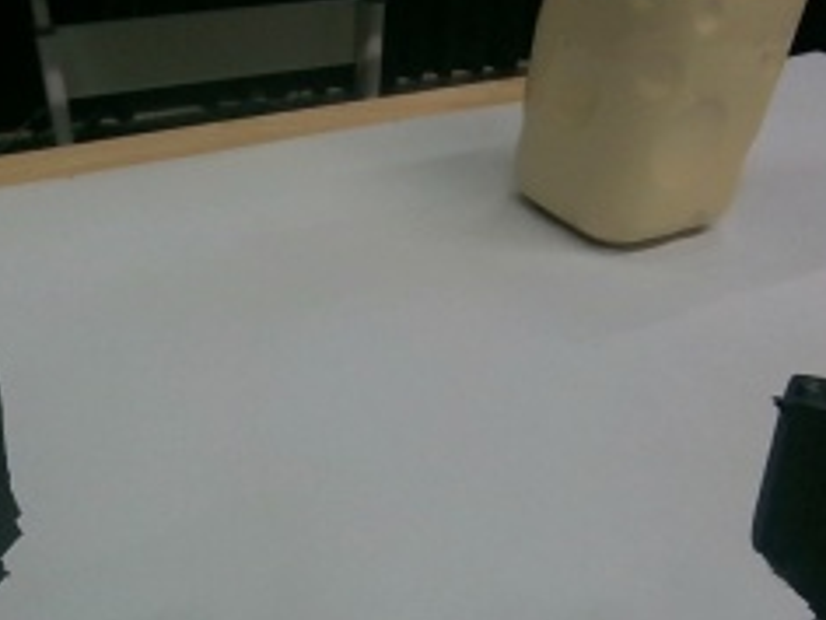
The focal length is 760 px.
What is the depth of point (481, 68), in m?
2.278
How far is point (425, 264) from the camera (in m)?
0.333
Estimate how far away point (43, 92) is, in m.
1.615
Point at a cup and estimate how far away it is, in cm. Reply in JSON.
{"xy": [656, 99], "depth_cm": 29.9}
